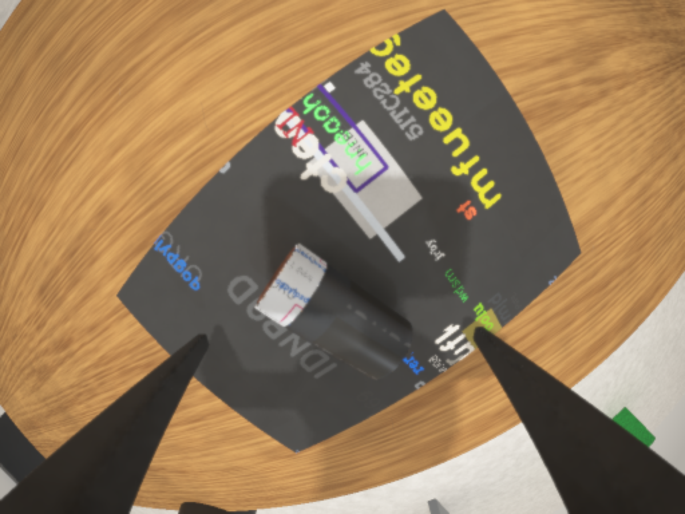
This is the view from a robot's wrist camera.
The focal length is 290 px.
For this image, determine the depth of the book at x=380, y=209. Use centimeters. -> 10.1
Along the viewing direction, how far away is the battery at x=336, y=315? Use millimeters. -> 85
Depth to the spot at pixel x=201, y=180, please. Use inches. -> 4.4
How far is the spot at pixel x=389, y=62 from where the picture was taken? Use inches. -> 3.4
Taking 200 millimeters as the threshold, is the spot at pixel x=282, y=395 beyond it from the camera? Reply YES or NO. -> NO
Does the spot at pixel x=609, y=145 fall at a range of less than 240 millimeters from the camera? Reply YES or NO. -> YES
